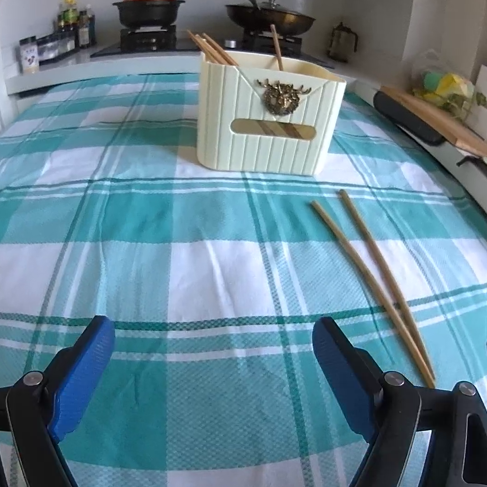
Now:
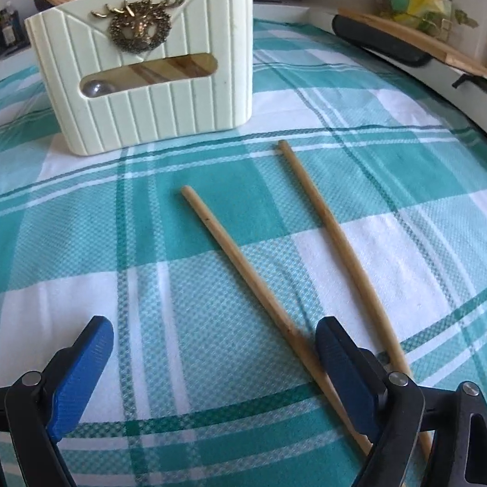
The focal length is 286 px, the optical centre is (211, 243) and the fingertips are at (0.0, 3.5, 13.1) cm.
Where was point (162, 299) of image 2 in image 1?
[287, 260]
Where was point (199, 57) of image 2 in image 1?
[305, 127]
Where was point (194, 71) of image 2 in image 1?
[293, 133]
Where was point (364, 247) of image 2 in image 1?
[386, 254]
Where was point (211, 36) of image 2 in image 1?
[318, 116]
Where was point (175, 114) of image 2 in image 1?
[282, 159]
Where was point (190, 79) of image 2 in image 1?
[298, 139]
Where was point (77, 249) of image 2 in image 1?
[230, 225]
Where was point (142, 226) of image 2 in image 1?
[269, 221]
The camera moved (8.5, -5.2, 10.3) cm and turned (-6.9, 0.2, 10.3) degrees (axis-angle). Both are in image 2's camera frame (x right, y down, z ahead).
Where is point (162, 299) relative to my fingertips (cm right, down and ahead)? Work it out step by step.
Same point in image 1: (287, 260)
Lens distortion: small
With the camera's turn undone = (287, 260) rotated by (6.9, -0.2, -10.3) degrees = (285, 212)
Shift in x = 285 - 162 = 123 px
Pixels from centre = 285 - 211 = 74 px
Depth = (focal length * move right - pixels from centre * move ahead) / shift = (286 * 8.5 - 74 * 10.3) / 123 = (2431 - 762.2) / 123 = 1668.8 / 123 = 13.6 cm
Right of the camera: about -2.4 cm
Down from the camera: about 2.8 cm
From the fingertips = (right, down, depth) - fingertips = (-2.4, 2.8, 13.6) - (0.0, 3.5, 13.1) = (-2.4, -0.7, 0.5) cm
Between the fingers? maybe
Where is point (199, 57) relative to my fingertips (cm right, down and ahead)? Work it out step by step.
Same point in image 1: (305, 127)
Lens distortion: too large to triangulate
Depth by eye: about 16.4 cm
Right of the camera: about -0.8 cm
Down from the camera: about -12.6 cm
From the fingertips = (right, down, depth) - fingertips = (-0.8, -12.6, 16.4) - (0.0, 3.5, 13.1) = (-0.8, -16.1, 3.3) cm
Between the fingers? no
